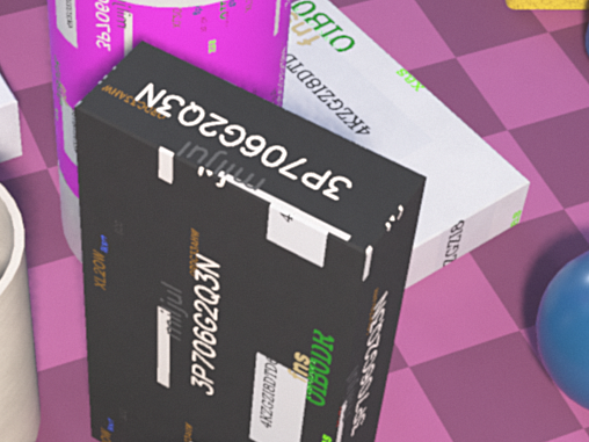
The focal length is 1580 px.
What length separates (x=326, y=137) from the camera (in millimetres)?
453

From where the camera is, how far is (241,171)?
443mm

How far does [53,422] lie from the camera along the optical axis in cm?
59.2

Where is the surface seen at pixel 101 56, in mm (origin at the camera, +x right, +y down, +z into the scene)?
(-66, -56, 540)

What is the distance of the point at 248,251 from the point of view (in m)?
0.455

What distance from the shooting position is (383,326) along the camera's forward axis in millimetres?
483

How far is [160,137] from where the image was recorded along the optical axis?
44.9 centimetres

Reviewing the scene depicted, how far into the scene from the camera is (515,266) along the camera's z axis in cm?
65.7

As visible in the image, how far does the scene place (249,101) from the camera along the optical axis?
46.1 centimetres

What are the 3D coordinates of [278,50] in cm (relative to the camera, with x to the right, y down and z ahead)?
(-0.6, -6.1, 56.6)

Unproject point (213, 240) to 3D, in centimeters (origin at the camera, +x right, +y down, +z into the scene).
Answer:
(-2.3, 0.6, 46.1)

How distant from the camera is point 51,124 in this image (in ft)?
2.267
